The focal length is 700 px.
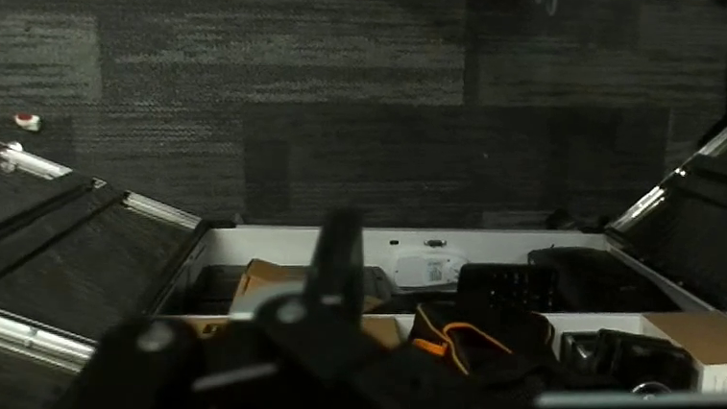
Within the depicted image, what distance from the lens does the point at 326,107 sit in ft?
5.492

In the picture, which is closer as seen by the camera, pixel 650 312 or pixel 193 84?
pixel 650 312

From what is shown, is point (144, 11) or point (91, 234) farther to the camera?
point (144, 11)

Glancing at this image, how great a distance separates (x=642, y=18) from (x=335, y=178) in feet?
2.775

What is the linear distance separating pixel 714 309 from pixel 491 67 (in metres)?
0.803

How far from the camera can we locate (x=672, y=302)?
1.227 m

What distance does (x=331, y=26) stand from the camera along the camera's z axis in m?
1.641

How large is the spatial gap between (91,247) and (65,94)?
62.5 centimetres

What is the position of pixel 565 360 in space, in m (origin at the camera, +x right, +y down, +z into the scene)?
(0.308, 0.239, 1.047)

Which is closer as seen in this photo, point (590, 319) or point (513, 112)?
point (590, 319)

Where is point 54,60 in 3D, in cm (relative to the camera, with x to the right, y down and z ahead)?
(-66.6, -31.2, 162.6)

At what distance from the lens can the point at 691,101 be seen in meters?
1.710

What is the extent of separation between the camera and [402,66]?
1.668 meters

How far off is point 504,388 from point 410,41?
96.1 centimetres

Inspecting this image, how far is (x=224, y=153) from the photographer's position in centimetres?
167.6

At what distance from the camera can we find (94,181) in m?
1.462

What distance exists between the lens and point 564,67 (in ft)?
5.542

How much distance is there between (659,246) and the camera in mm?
1396

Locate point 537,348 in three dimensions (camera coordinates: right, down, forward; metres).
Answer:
(0.268, 0.221, 1.059)

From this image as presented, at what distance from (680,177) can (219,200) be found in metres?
1.076

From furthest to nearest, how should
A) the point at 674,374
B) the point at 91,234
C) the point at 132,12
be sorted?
the point at 132,12 > the point at 91,234 > the point at 674,374

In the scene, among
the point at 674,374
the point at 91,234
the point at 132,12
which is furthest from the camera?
the point at 132,12

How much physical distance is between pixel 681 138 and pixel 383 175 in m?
0.766
